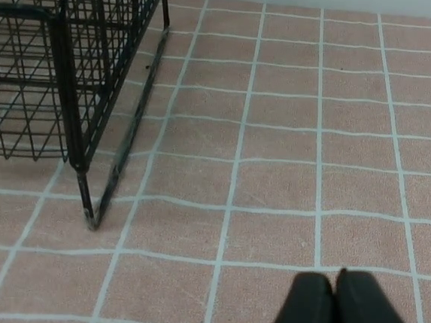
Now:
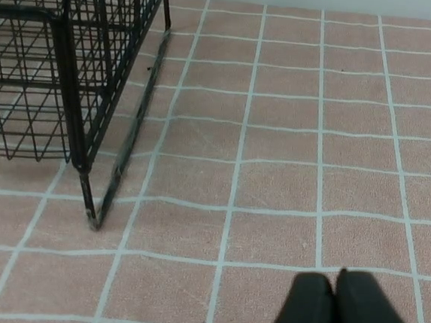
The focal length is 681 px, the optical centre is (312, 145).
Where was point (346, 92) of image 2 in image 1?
[345, 90]
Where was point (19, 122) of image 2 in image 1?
[17, 121]
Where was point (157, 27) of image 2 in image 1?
[156, 25]
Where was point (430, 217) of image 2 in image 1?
[430, 216]
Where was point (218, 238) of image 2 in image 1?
[216, 237]
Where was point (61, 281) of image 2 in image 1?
[58, 280]
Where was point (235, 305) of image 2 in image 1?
[234, 304]
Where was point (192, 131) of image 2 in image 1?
[191, 130]
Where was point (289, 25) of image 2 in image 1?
[289, 23]
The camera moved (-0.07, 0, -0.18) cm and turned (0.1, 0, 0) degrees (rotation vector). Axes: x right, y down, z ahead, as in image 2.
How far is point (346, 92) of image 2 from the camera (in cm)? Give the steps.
Same point in image 1: (345, 90)
Lens distortion: small
Corrected for the turn = (345, 90) rotated by (-0.1, 0, 0) degrees = (345, 91)
Parallax in x = 345 − 346 = -1 px, too small to triangulate
Depth by eye ≈ 49.8 cm
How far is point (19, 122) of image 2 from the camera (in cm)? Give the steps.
Same point in image 1: (17, 121)
Lens distortion: small
Corrected for the turn = (17, 121) rotated by (-0.1, 0, 0) degrees = (17, 122)
Parallax in x = 17 − 19 = -2 px, too small to triangulate
Depth by eye ≈ 42.5 cm
